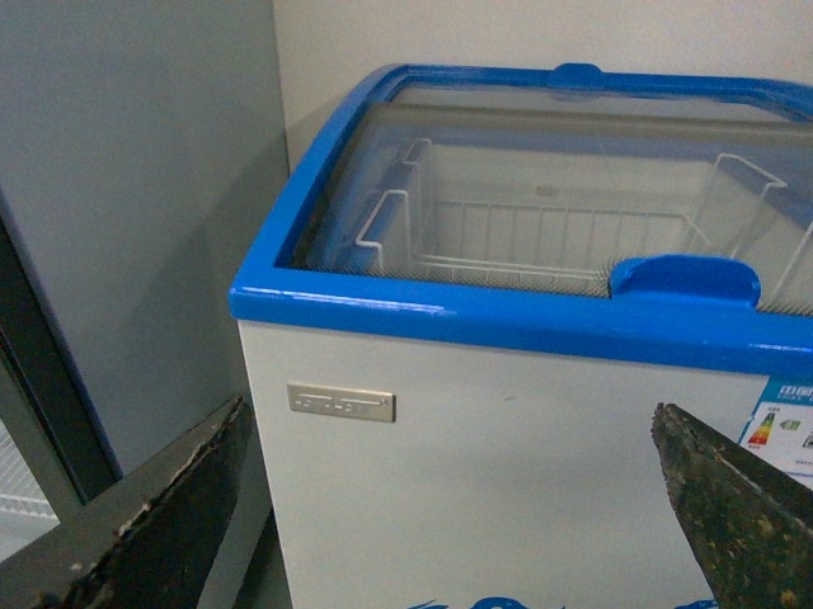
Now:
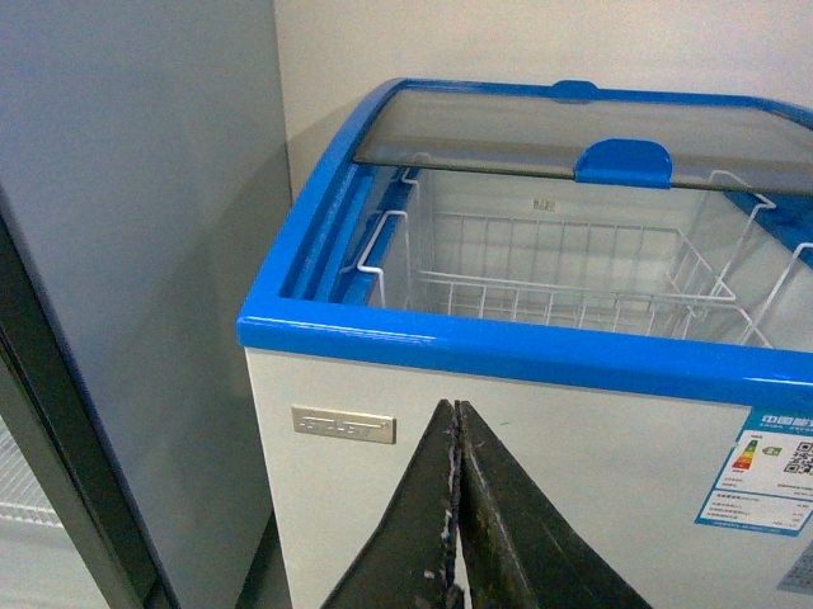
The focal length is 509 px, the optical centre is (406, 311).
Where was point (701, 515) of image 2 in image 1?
hidden
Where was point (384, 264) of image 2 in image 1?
[383, 240]
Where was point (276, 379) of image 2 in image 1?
[271, 354]
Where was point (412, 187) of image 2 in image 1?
[413, 168]
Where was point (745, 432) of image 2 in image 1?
[761, 404]
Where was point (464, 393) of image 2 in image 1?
[468, 366]
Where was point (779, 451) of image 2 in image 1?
[798, 424]
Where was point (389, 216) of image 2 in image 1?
[389, 194]
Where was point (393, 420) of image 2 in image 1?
[392, 396]
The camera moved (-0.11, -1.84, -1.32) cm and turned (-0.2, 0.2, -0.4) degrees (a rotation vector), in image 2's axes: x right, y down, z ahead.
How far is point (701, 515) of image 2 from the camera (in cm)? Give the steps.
Match in image 1: hidden, so can't triangulate
Depth ≈ 33.3 cm
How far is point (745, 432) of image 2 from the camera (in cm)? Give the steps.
Match in image 1: (761, 404)
Lens distortion: small
Corrected for the turn = (761, 404) rotated by (0.2, -0.2, 0.4) degrees = (757, 404)
Parallax in y = 404 - 432 = -28 px
Pixels from centre = 404 - 311 = 93 px
Depth = (focal length · move down - pixels from centre · move ahead) / parallax = (509 · (-1.84) - 93 · (-1.32)) / (-28) = (-936.56 - (-122.76)) / (-28) = -813.8 / (-28) = 29.1 cm
